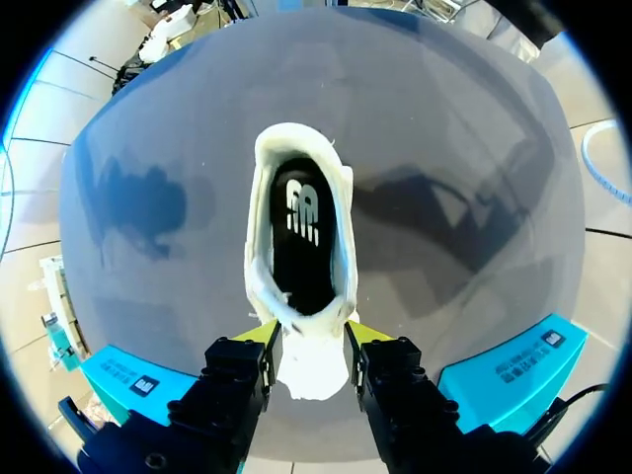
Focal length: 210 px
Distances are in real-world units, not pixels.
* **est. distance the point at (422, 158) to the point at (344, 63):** 16.7 cm
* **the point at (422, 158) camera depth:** 21.2 cm
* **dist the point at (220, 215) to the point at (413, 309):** 26.6 cm
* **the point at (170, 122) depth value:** 22.8 cm
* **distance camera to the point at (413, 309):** 23.2 cm
